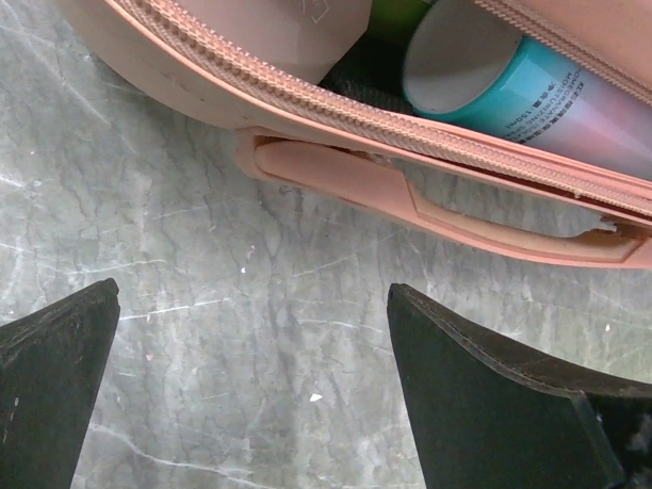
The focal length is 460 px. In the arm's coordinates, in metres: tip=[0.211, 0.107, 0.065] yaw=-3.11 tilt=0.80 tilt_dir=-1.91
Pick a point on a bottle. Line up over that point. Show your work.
Bottle: pixel (552, 100)
Where the gripper would land: (207, 261)
Gap right in the picture ≈ 0.073 m
Gap up in the picture ≈ 0.059 m
Picture right, in the arm's axes = (cos(yaw), sin(yaw)) = (cos(-3.11), sin(-3.11)) = (-1.000, -0.032)
Picture up, in the arm's axes = (-sin(yaw), cos(yaw)) = (0.032, -1.000)
Move = gap right · picture right + gap up · picture up = 0.073 · (-1.000, -0.032) + 0.059 · (0.032, -1.000) = (-0.071, -0.061) m
Target = tip + move = (0.211, 0.107) + (-0.071, -0.061) = (0.140, 0.046) m
Length of the move = √((-0.071)² + (-0.061)²) = 0.094 m
Already lined up (within 0.02 m)? 0.094 ≥ 0.02, so no
